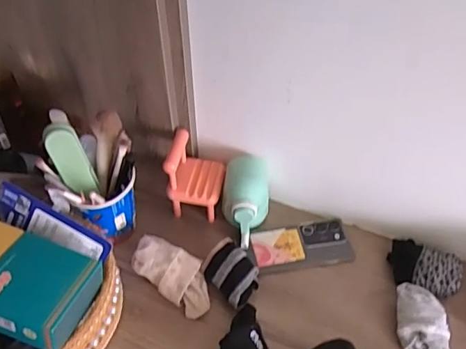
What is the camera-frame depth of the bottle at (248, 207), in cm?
66.5
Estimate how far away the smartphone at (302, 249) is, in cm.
67.6
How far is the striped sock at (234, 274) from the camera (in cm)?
61.9
